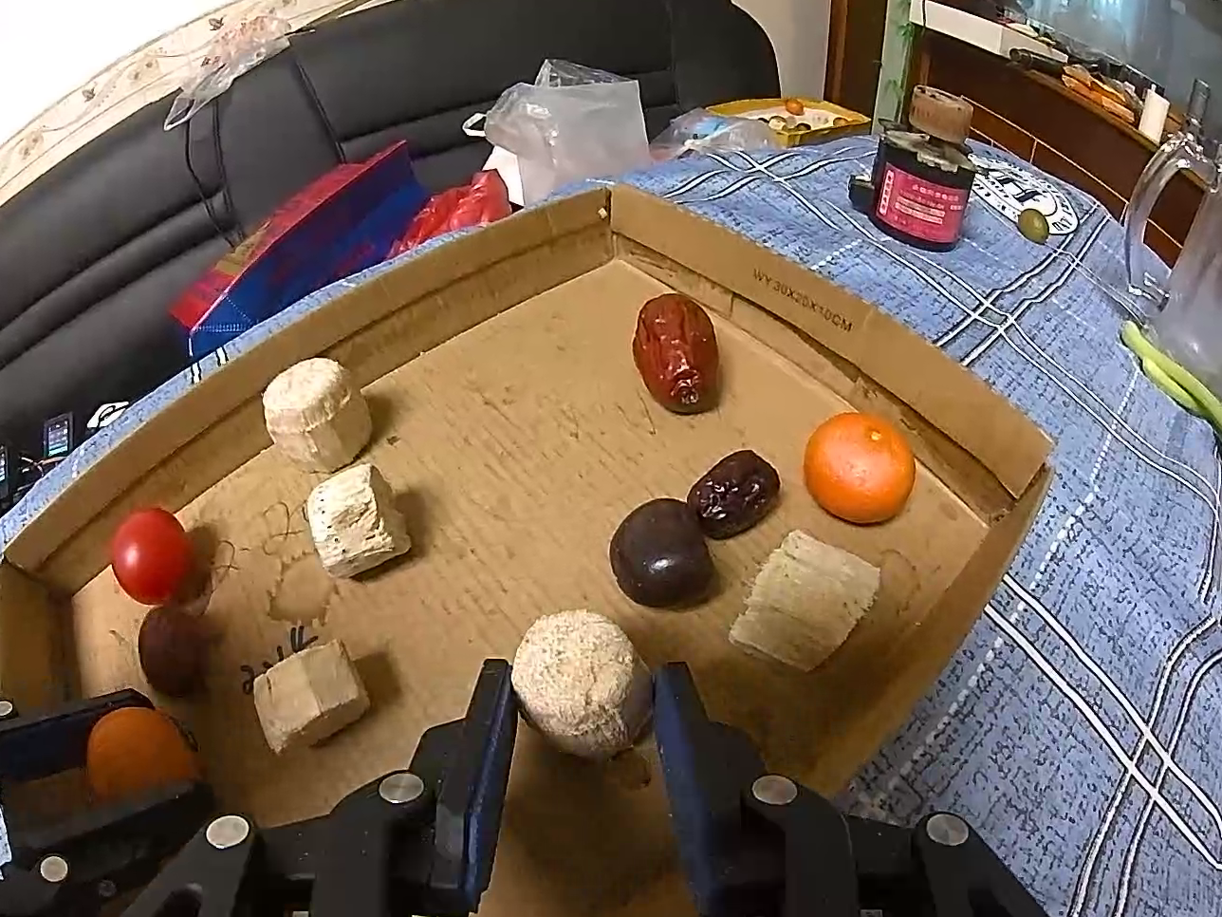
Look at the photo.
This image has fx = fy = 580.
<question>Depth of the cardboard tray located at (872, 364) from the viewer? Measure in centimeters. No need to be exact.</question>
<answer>Maybe 17 centimeters.</answer>
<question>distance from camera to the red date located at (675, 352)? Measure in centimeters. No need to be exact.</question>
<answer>Approximately 17 centimeters.</answer>
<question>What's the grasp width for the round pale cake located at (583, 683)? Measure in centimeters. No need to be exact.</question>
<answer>Approximately 3 centimeters.</answer>
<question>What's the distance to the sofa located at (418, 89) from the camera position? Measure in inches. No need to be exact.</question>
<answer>Close to 29 inches.</answer>
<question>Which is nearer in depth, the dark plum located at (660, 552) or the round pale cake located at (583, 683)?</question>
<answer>The round pale cake.</answer>
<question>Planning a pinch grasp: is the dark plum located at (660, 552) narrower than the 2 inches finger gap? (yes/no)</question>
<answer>Yes</answer>
